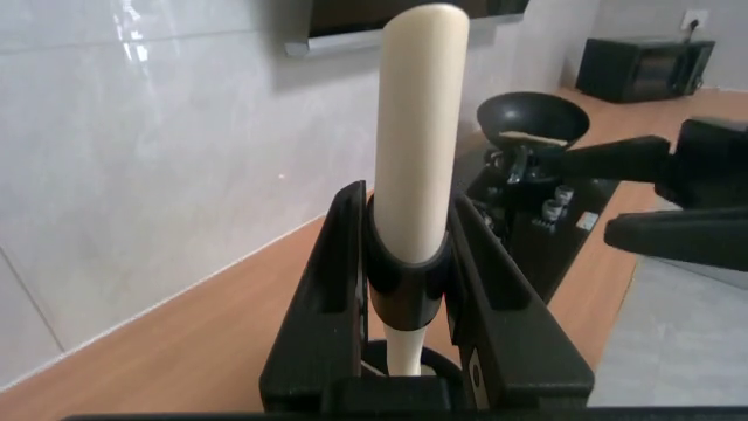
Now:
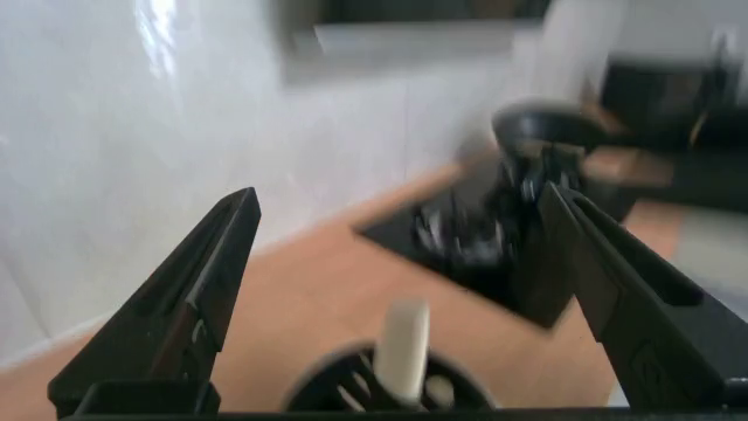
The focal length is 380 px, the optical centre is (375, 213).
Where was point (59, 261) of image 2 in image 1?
[67, 277]
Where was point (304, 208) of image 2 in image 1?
[300, 207]
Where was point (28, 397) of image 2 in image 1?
[51, 410]
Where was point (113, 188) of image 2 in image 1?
[116, 203]
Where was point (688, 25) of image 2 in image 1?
[664, 5]
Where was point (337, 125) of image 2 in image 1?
[328, 123]
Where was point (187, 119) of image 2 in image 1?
[183, 129]
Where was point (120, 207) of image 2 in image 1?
[124, 220]
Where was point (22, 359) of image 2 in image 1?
[39, 374]
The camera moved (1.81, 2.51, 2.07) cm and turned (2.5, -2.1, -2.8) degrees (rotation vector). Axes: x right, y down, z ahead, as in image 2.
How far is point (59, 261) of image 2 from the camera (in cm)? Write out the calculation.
In image 1: (67, 277)
Lens distortion: too large to triangulate
Depth by eye: about 50.3 cm
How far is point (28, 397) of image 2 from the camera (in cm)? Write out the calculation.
In image 1: (51, 410)
Lens distortion: too large to triangulate
Depth by eye: about 45.7 cm
